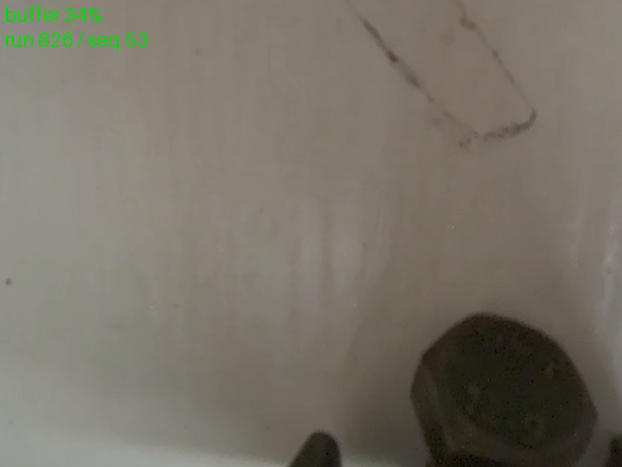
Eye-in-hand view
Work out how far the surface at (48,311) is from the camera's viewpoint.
It's 11.4 cm away.
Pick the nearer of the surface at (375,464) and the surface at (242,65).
That's the surface at (242,65).
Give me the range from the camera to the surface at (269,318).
About 10.2 cm from the camera.
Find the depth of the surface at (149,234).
It's 10.2 cm away.
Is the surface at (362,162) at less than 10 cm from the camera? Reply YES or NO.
YES
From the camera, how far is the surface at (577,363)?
Estimated at 8.8 cm.
